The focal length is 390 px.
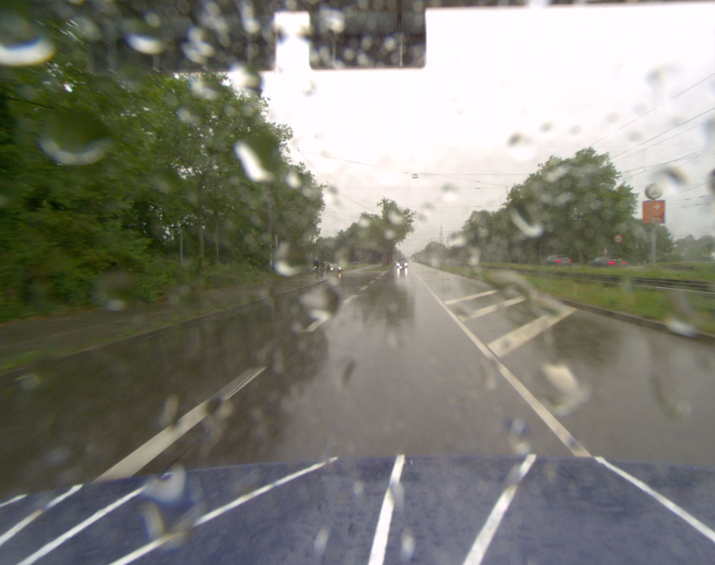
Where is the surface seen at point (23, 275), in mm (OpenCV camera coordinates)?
(-8912, -235, 11679)

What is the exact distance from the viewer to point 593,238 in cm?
5925

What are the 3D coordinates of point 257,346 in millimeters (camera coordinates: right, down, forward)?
(-1950, 1284, 8258)

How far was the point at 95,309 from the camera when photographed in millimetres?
13209

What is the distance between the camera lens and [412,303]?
1425cm

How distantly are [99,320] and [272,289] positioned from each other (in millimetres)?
10844

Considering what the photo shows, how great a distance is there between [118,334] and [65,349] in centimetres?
153

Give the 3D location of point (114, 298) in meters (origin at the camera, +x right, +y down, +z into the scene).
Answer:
(-7.86, 0.46, 13.89)

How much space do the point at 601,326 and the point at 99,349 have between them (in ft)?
35.0

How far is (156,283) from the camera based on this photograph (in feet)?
52.7

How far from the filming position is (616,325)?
8.09 metres

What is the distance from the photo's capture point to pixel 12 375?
259 inches

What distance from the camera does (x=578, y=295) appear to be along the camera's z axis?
41.6ft

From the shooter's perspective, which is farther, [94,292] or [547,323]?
[94,292]

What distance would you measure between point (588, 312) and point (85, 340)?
38.6ft

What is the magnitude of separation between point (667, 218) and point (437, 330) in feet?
63.8

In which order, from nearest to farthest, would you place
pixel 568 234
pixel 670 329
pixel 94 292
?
1. pixel 670 329
2. pixel 94 292
3. pixel 568 234

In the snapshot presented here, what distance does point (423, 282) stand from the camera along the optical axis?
25.9 meters

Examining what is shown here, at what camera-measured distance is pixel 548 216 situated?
5669cm

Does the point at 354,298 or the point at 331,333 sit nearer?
the point at 331,333

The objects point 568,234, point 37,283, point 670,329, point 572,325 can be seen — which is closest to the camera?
point 670,329

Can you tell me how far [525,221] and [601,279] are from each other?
47.2 meters

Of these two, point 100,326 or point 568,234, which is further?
point 568,234
